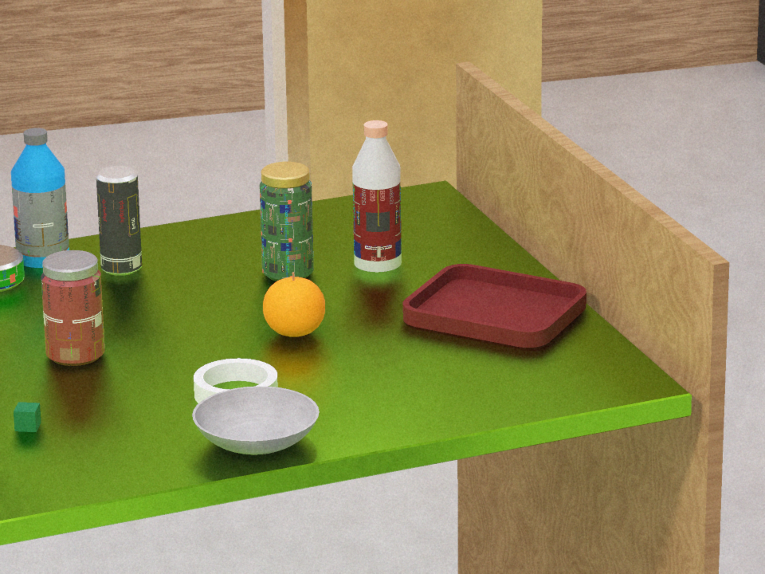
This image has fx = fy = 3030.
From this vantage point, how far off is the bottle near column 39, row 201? 3.89 m
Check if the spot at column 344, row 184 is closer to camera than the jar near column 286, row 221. no
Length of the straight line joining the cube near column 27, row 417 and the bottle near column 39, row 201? 0.49 m
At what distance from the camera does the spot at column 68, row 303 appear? 3.60 m
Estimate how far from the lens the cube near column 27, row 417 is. 3.47 m
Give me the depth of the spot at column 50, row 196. 3.89 m
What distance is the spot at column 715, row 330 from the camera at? 3.51 m
